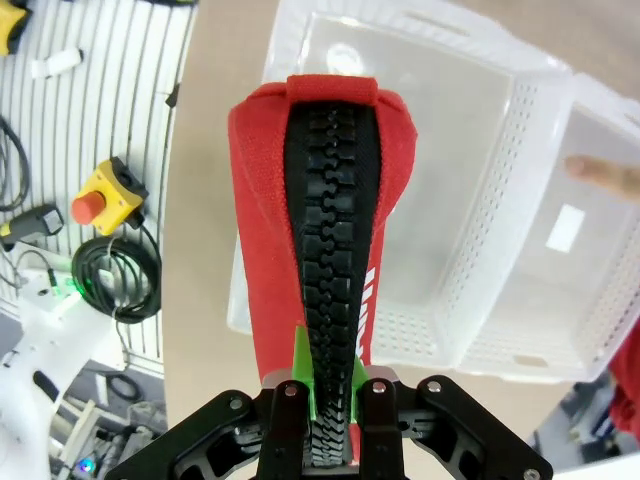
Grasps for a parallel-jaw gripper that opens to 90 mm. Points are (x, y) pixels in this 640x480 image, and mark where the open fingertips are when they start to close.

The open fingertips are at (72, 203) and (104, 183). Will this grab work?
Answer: Yes

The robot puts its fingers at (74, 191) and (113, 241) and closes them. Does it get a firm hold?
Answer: Yes

